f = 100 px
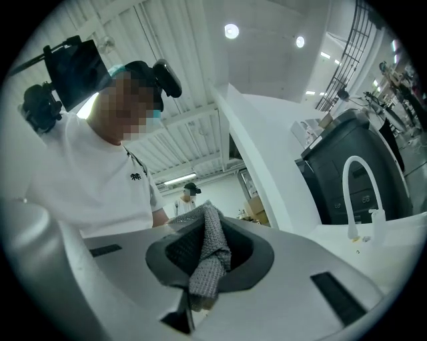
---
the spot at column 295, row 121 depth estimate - 1.6 meters
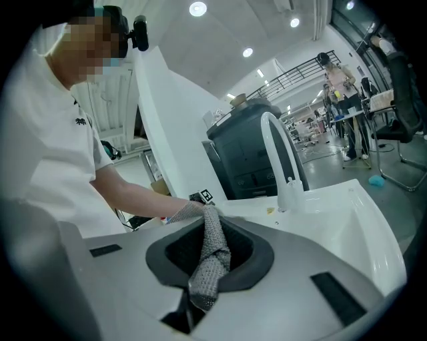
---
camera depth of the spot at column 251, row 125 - 0.6 meters
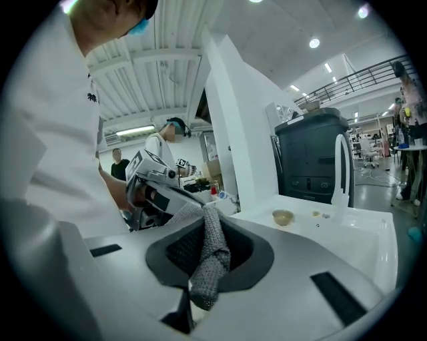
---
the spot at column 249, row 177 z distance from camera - 0.6 meters
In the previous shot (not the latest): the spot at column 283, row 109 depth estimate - 3.4 meters
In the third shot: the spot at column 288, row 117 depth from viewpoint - 0.6 meters
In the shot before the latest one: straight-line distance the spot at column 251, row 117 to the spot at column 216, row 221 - 0.6 meters
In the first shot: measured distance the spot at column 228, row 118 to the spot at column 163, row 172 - 2.7 meters
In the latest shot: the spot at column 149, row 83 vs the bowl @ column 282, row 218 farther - the spot at column 149, row 83
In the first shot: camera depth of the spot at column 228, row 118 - 1.1 meters
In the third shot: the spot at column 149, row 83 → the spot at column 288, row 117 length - 2.2 meters
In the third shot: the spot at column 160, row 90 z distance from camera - 1.6 meters
